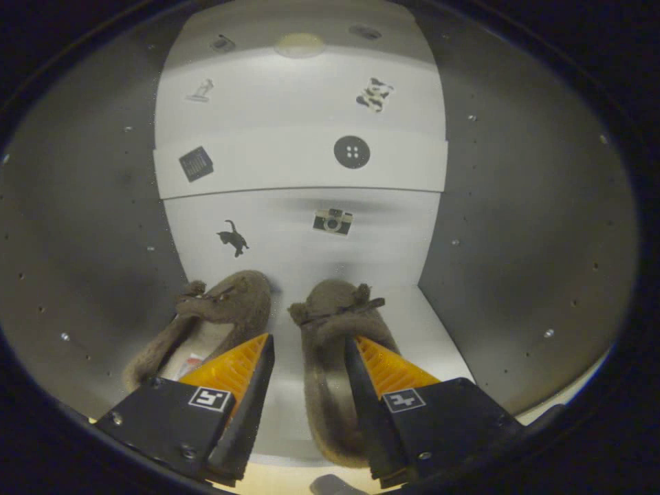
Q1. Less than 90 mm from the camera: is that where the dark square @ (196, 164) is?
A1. No

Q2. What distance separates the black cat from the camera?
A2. Looks like 236 mm.

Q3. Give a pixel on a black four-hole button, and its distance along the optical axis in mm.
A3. (353, 152), 206 mm

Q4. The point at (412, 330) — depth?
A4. Roughly 229 mm from the viewpoint.

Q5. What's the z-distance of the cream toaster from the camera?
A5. I can't answer that: there isn't a cream toaster in the photo.

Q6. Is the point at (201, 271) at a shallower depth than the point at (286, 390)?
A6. No

